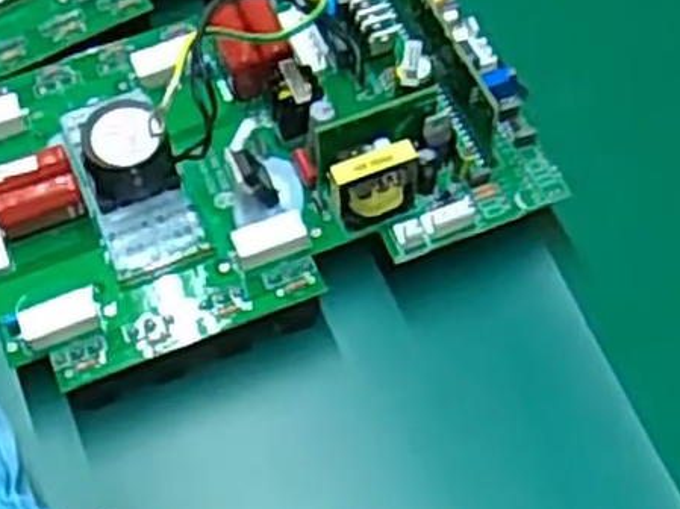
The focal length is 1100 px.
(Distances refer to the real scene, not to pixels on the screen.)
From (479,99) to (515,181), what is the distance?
0.034 metres

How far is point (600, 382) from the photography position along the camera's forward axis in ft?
1.119

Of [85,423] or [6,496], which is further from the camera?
[85,423]

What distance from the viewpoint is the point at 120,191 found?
33.1 cm

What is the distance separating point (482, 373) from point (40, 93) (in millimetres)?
174

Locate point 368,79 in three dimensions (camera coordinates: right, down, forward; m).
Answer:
(0.010, -0.059, 0.371)

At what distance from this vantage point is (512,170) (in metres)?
0.355

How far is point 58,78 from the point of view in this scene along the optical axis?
37.0 centimetres

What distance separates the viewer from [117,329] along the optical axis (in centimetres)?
32.6

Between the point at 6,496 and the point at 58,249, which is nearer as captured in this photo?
the point at 6,496

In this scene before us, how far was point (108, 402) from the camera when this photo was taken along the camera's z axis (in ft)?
1.142

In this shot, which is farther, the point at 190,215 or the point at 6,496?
the point at 190,215

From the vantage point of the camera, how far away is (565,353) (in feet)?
1.136

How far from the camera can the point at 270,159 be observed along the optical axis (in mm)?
352

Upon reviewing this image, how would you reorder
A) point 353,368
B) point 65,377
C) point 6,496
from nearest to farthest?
point 6,496, point 65,377, point 353,368

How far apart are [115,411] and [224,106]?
10.6 centimetres

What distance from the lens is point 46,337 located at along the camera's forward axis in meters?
0.319

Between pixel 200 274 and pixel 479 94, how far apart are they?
0.100 metres

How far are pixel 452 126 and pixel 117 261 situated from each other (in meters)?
0.113

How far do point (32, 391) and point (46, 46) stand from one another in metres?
0.120

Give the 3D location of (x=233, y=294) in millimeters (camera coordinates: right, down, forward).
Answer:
(-32, 12, 332)

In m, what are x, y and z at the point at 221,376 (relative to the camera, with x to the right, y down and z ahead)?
(-0.038, 0.039, 0.354)

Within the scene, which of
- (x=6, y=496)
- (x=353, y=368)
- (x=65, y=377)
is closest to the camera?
(x=6, y=496)
